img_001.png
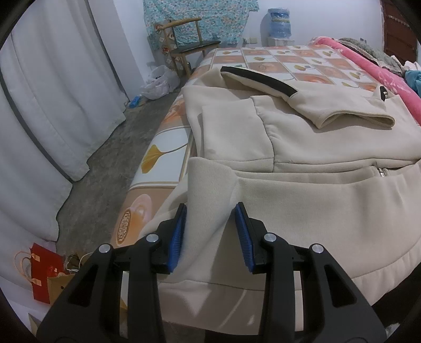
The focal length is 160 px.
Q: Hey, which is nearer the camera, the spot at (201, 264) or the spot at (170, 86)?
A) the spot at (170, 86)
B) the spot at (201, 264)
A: B)
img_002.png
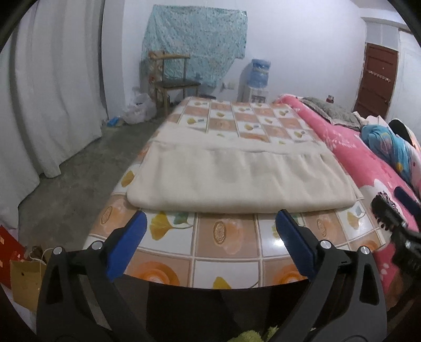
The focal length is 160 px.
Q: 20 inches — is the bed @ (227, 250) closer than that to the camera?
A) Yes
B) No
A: A)
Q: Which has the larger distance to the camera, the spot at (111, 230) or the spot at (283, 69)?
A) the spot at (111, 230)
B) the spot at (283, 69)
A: B)
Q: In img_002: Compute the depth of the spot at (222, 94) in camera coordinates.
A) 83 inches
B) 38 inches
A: A)
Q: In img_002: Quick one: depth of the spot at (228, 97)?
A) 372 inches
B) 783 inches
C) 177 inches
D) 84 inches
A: D)
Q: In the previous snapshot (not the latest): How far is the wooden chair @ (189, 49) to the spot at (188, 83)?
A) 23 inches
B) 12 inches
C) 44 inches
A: C)
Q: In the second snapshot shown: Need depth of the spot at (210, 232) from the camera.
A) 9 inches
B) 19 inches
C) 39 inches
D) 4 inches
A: A)
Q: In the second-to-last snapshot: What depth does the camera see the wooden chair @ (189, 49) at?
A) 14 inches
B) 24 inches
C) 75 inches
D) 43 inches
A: D)
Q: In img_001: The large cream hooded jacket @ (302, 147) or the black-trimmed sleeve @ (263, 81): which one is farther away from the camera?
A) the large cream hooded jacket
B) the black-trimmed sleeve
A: B)
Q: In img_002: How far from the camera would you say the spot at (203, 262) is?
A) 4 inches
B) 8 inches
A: B)
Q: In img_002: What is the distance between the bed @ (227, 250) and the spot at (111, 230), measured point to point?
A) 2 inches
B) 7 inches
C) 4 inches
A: B)
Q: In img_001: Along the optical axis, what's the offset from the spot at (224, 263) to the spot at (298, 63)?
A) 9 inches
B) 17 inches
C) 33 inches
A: A)
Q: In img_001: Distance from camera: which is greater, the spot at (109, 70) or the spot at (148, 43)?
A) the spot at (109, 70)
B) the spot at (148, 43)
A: B)
